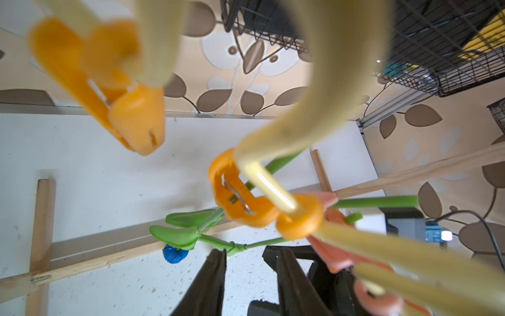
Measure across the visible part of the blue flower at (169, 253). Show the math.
True size ≈ 4.0 cm
Edge pixels: (162, 251), (184, 258)
Size in pixels = √((184 - 162)² + (258 - 251)²) = 23 px
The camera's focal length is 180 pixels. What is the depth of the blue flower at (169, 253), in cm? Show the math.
Distance = focal length · true size / size in pixels = 180 · 4.0 / 23 = 31.3 cm
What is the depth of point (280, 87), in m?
0.447
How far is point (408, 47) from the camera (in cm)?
15.1
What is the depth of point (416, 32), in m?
0.135
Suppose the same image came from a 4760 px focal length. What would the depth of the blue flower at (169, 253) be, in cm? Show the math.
Distance = focal length · true size / size in pixels = 4760 · 4.0 / 23 = 827.8 cm
